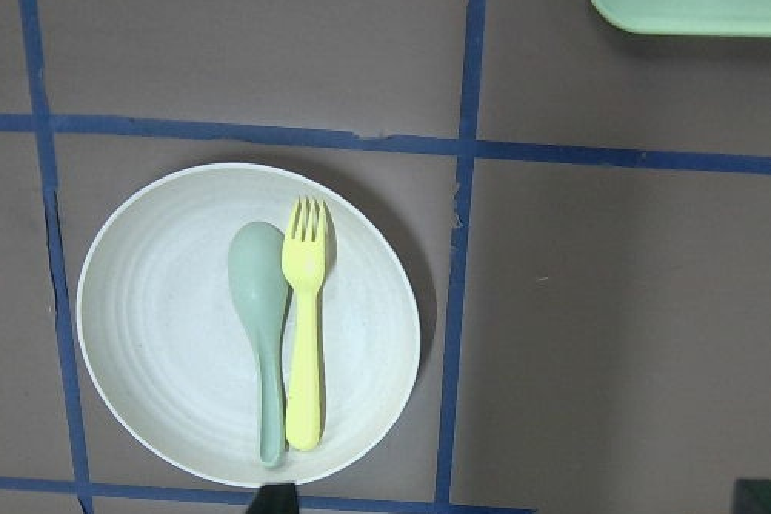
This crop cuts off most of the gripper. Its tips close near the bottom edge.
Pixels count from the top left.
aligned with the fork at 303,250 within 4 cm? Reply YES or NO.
NO

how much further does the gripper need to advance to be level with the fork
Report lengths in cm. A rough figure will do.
25

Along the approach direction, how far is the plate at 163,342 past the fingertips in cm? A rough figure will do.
27

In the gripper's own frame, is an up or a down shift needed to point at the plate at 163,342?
down

